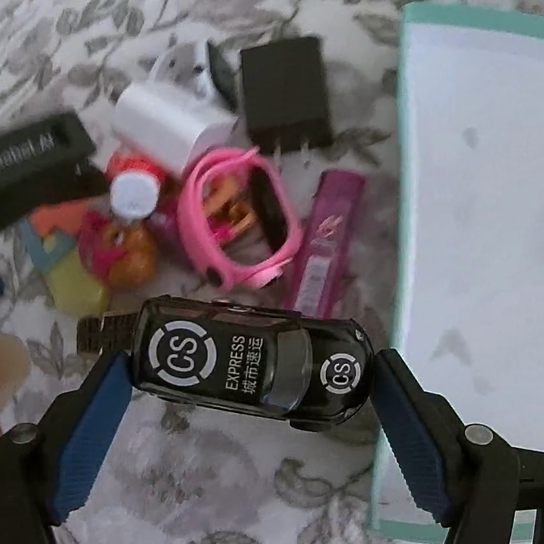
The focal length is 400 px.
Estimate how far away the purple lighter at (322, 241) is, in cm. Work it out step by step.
Actual size: about 1.9 cm
Endpoints: (303, 237), (347, 247)
Apparent size = sqrt((347 - 303)^2 + (247 - 237)^2) = 45 px
Distance from the camera = focal length * actual size / apparent size = 400 * 1.9 / 45 = 16.9 cm
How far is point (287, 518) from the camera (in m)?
0.143
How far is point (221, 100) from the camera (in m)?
0.200
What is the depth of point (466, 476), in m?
0.062
